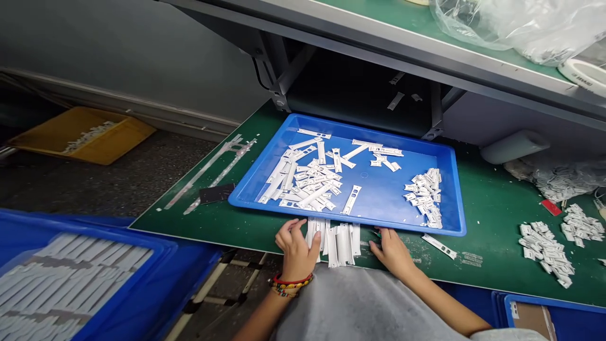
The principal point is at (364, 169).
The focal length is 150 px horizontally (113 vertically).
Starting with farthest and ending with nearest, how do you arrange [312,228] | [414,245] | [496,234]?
[496,234] > [414,245] > [312,228]

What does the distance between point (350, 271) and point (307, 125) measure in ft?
1.84

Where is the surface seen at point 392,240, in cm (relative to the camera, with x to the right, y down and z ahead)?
(6.5, 22.0, 36.1)

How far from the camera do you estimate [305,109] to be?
0.48 m

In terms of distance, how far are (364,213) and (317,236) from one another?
14.8 centimetres

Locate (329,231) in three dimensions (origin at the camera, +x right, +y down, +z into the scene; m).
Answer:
(-0.087, 0.207, 0.386)

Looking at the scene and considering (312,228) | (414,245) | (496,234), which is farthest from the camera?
(496,234)

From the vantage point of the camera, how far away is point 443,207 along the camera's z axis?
1.603ft

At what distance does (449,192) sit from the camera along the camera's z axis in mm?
493

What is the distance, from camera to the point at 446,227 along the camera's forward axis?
1.487 feet

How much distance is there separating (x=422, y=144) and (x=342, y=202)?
42.1 cm

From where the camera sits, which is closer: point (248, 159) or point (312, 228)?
point (312, 228)

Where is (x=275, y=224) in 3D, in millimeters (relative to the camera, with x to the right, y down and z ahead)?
(-224, 183, 386)

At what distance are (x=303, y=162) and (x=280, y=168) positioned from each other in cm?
6.7

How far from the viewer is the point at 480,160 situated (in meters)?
0.67

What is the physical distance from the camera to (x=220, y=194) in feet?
1.30

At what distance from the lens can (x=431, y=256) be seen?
421mm

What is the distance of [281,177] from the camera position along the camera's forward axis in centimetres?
43.2

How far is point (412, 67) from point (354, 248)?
1.646 ft

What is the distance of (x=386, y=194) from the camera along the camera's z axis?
474 millimetres

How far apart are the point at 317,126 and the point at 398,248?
0.54m
